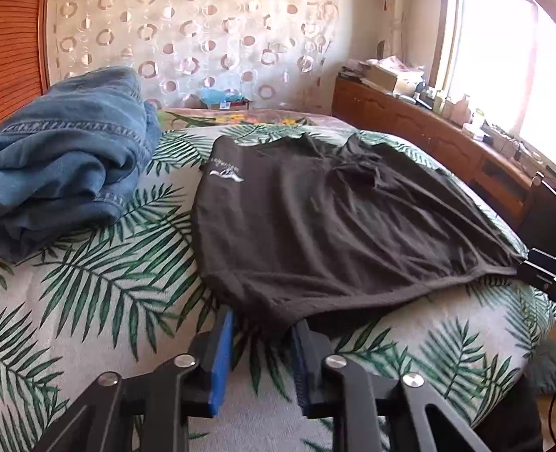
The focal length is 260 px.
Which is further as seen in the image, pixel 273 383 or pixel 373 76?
pixel 373 76

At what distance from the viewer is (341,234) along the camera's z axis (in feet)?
0.606

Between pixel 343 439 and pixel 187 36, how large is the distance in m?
1.911

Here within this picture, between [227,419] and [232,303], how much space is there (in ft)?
0.196

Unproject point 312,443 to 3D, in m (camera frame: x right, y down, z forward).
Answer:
(0.017, 0.093, 0.082)

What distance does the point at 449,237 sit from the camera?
204mm

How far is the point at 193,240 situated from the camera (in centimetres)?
16.6

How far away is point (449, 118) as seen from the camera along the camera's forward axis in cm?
123.7

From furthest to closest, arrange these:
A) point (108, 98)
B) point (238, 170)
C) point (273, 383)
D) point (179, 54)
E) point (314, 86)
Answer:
point (314, 86) > point (179, 54) > point (238, 170) > point (108, 98) > point (273, 383)

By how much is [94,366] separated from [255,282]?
10.2 centimetres

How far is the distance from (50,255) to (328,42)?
209.8 cm

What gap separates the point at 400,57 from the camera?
1475 mm

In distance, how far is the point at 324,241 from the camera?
176 mm

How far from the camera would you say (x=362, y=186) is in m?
0.243

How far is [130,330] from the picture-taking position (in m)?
0.111

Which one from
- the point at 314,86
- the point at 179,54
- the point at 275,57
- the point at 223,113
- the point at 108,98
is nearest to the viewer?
the point at 108,98

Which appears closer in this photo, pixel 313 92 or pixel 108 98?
pixel 108 98

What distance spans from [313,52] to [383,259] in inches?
77.04

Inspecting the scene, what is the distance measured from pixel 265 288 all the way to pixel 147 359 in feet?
0.244

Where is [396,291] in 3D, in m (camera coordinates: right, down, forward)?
(0.076, 0.040, 0.149)

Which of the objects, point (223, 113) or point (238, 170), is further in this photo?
point (223, 113)

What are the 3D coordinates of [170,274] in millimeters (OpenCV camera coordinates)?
(-65, 29, 145)

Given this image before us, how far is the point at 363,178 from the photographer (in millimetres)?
252
